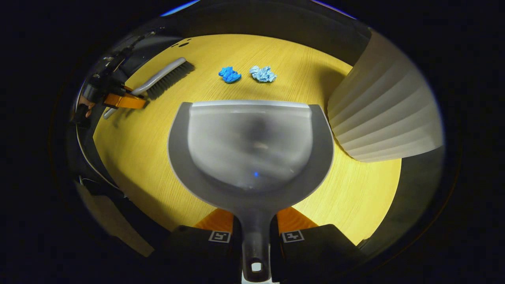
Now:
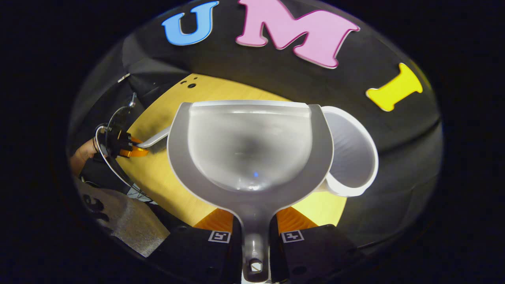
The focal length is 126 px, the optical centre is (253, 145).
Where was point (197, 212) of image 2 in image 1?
hidden
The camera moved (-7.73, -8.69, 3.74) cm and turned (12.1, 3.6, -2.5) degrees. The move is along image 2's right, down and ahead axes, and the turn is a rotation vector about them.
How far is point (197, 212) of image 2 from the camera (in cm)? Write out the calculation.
Same point in image 1: hidden, so can't triangulate
Estimated depth ≈ 32.9 cm
